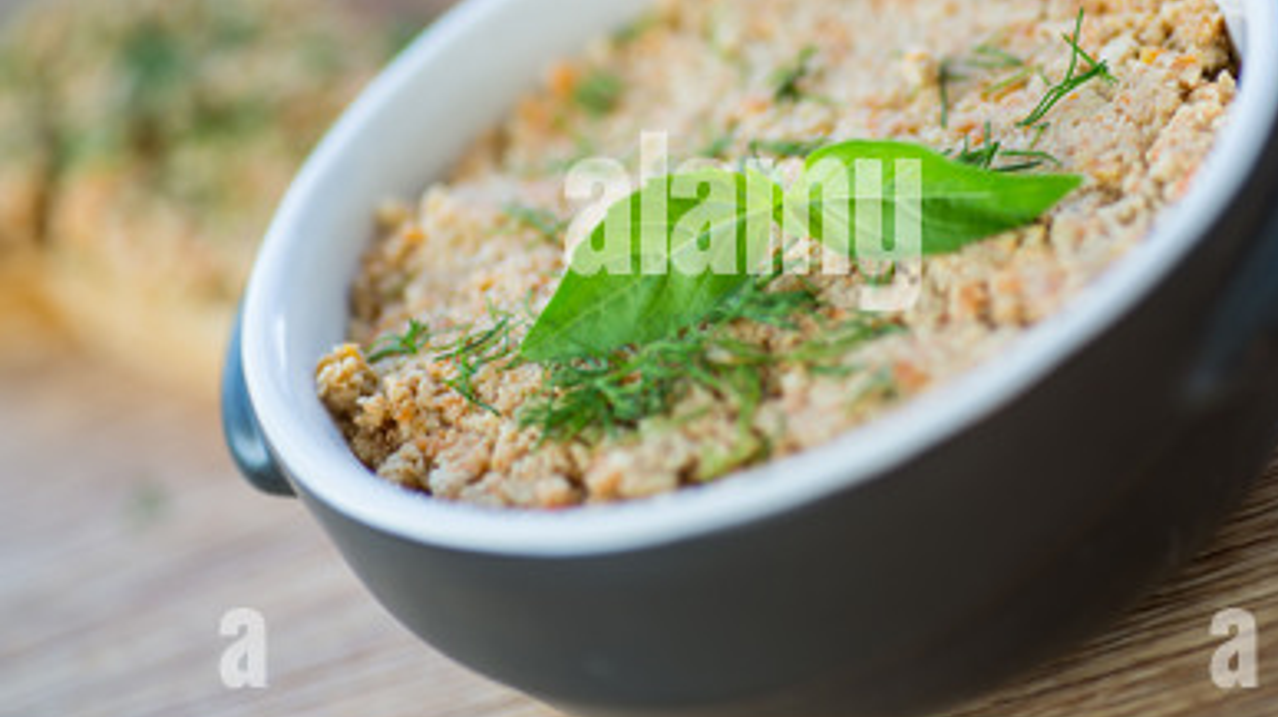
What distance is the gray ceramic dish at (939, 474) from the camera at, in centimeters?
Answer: about 25.9cm
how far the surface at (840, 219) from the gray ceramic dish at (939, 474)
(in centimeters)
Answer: about 4.2cm
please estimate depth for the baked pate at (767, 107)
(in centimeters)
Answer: about 33.9cm
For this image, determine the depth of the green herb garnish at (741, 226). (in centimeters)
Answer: about 29.7cm
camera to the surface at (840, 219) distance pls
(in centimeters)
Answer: about 29.0cm
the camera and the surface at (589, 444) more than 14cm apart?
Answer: yes
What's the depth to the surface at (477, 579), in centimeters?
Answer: about 27.6cm
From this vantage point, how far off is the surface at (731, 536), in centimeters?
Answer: about 26.3cm
